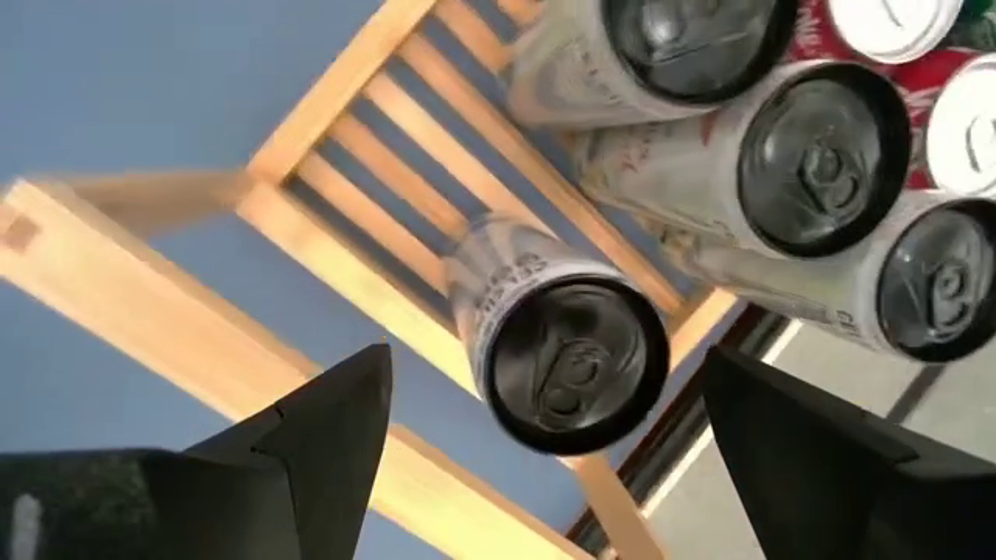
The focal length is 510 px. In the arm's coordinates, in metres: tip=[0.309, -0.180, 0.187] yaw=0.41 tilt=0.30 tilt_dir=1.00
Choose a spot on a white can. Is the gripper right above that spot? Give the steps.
White can: pixel (962, 115)
Spot straight below the gripper: (523, 339)
Error right in the image ≈ 0.178 m
Error up in the image ≈ 0.066 m
Image right, in the arm's axes = (cos(yaw), sin(yaw)) = (cos(0.41), sin(0.41)) = (0.917, 0.399)
Image up, in the arm's axes = (-sin(yaw), cos(yaw)) = (-0.399, 0.917)
Move = error right * image right + error up * image up = 0.178 * (0.917, 0.399) + 0.066 * (-0.399, 0.917) = (0.137, 0.132) m
New position = tip + move = (0.309, -0.180) + (0.137, 0.132) = (0.446, -0.048) m
Distance to move = sqrt(0.137^2 + 0.132^2) = 0.190 m
Lined up (within 0.02 m)? 0.190 >= 0.02, so no
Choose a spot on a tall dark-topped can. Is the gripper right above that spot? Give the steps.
Tall dark-topped can: pixel (624, 61)
Spot straight below the gripper: (523, 339)
Error right in the image ≈ 0.026 m
Error up in the image ≈ 0.069 m
Image right, in the arm's axes = (cos(yaw), sin(yaw)) = (cos(0.41), sin(0.41)) = (0.917, 0.399)
Image up, in the arm's axes = (-sin(yaw), cos(yaw)) = (-0.399, 0.917)
Move = error right * image right + error up * image up = 0.026 * (0.917, 0.399) + 0.069 * (-0.399, 0.917) = (-0.004, 0.074) m
New position = tip + move = (0.309, -0.180) + (-0.004, 0.074) = (0.305, -0.106) m
Distance to move = sqrt((-0.004)^2 + 0.074^2) = 0.074 m
Lined up (within 0.02 m)? 0.074 >= 0.02, so no
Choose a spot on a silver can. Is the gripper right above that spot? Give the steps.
Silver can: pixel (897, 294)
Spot straight below the gripper: (523, 339)
Error right in the image ≈ 0.125 m
Error up in the image ≈ 0.006 m
Image right, in the arm's axes = (cos(yaw), sin(yaw)) = (cos(0.41), sin(0.41)) = (0.917, 0.399)
Image up, in the arm's axes = (-sin(yaw), cos(yaw)) = (-0.399, 0.917)
Move = error right * image right + error up * image up = 0.125 * (0.917, 0.399) + 0.006 * (-0.399, 0.917) = (0.112, 0.055) m
New position = tip + move = (0.309, -0.180) + (0.112, 0.055) = (0.421, -0.125) m
Distance to move = sqrt(0.112^2 + 0.055^2) = 0.125 m
Lined up (within 0.02 m)? 0.125 >= 0.02, so no
